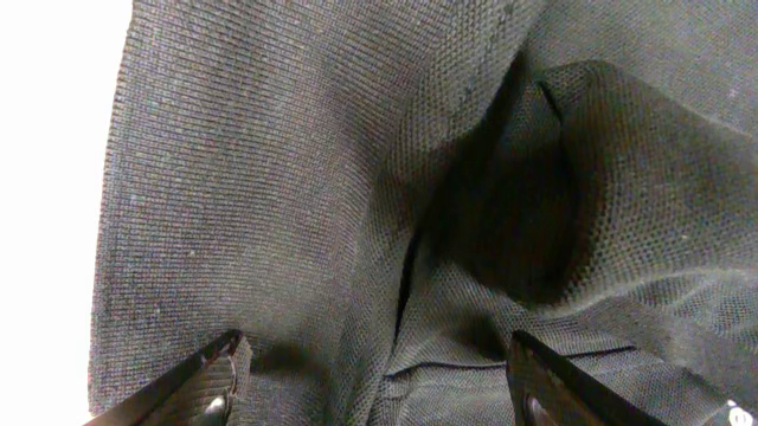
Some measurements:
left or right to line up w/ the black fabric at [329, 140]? Left.
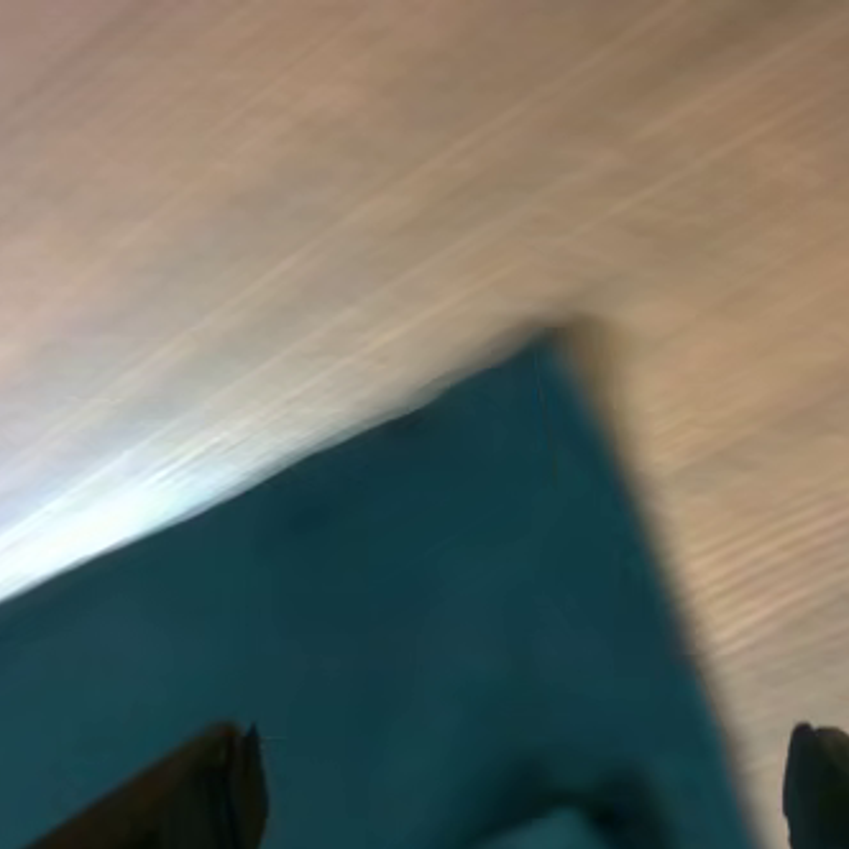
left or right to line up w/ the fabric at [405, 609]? Left.
